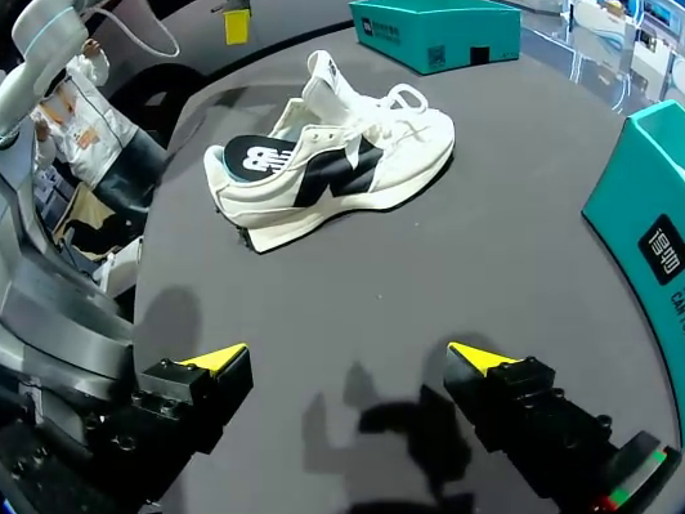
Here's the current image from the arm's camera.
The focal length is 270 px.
| depth at the surface at column 381, row 469 | 0.173 metres. |
| distance from camera to the surface at column 384, row 41 | 0.498 metres. |
| the surface at column 201, row 264 distance to camera | 0.334 metres. |
| the surface at column 443, row 232 vs the surface at column 160, row 155 nearer camera | The surface at column 443, row 232. |
| distance from camera to the surface at column 267, row 295 | 0.284 metres. |
